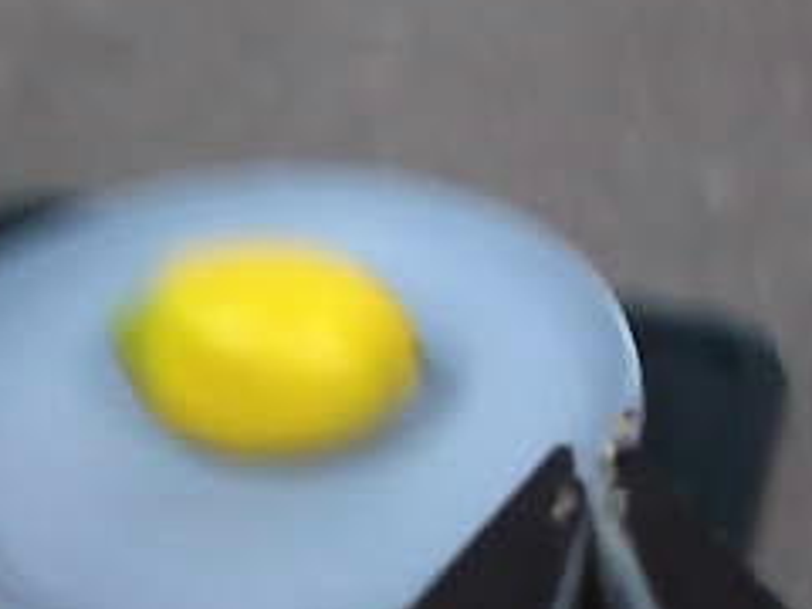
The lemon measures 7.5 cm across.
